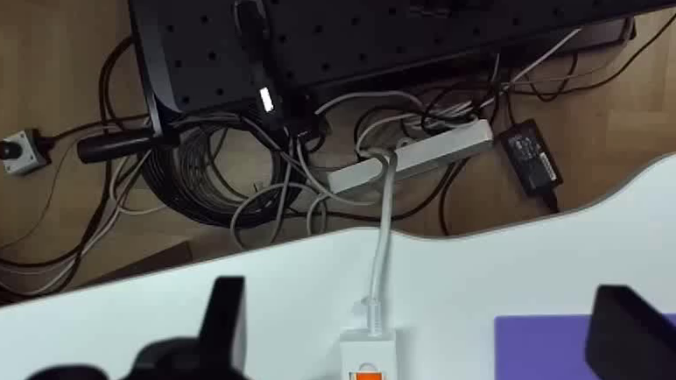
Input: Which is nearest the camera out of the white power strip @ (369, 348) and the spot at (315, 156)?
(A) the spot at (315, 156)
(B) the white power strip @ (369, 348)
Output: (B)
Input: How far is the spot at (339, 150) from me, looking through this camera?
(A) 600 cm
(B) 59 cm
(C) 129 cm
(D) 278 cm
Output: (C)
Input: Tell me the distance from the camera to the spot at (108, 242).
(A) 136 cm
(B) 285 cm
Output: (A)
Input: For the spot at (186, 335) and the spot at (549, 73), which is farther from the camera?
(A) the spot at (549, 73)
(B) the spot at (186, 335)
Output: (A)
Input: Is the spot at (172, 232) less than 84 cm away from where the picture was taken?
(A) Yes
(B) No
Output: (B)
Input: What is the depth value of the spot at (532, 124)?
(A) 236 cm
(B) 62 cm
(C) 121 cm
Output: (C)
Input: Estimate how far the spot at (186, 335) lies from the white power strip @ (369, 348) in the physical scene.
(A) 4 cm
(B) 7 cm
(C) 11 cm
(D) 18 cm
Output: (D)
